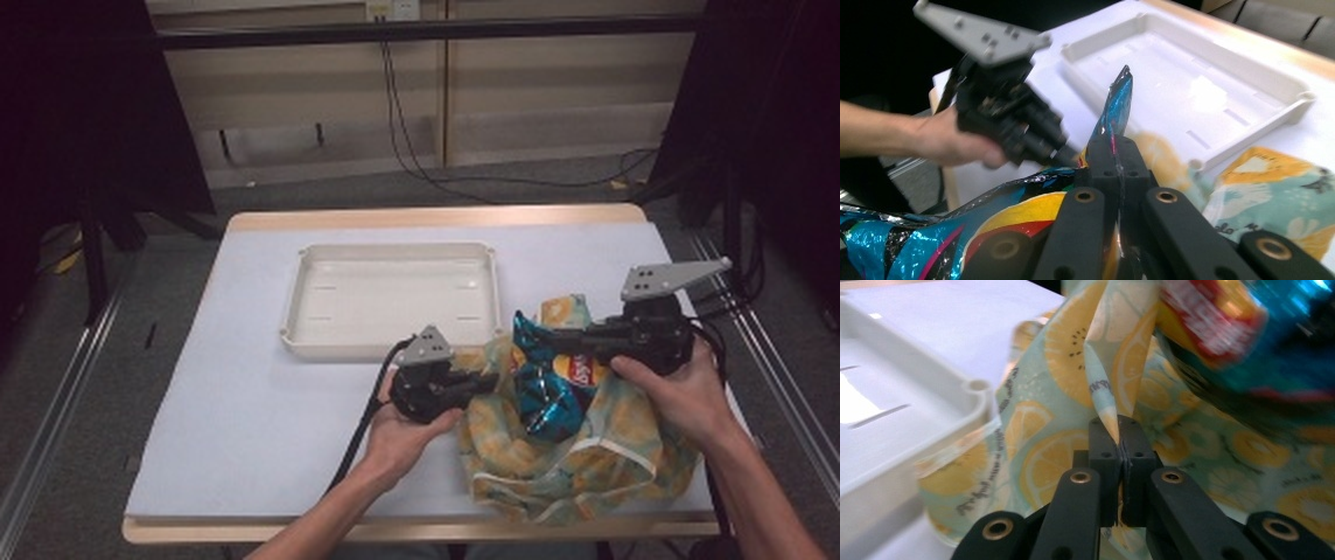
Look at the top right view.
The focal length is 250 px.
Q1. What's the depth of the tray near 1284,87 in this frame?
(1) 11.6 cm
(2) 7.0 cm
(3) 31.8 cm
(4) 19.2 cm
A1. 3

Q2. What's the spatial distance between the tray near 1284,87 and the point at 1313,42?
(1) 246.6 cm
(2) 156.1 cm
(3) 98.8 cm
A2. 2

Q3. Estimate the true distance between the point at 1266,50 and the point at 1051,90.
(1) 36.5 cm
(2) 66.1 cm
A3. 1

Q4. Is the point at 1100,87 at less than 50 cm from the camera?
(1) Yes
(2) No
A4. 1

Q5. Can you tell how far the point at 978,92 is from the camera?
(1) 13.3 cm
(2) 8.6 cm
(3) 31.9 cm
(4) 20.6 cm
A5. 4

